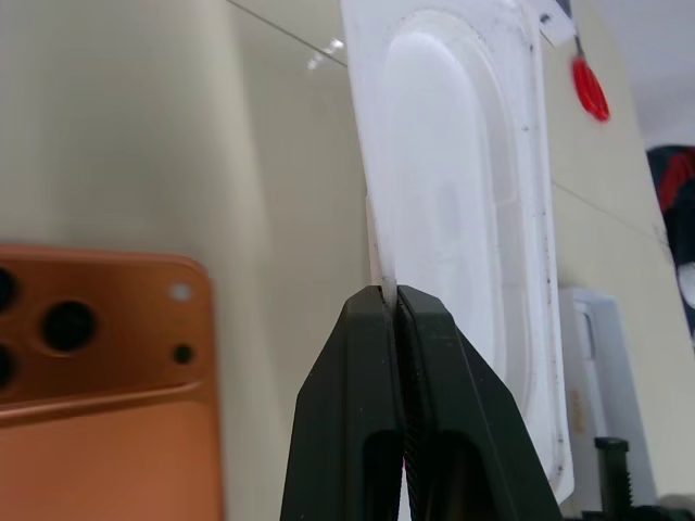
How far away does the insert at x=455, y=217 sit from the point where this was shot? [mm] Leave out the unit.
156
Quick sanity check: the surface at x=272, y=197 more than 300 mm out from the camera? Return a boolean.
False
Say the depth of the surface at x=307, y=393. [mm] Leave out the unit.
65
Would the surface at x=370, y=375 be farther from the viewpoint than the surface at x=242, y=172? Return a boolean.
False
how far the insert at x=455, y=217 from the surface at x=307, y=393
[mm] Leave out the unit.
108
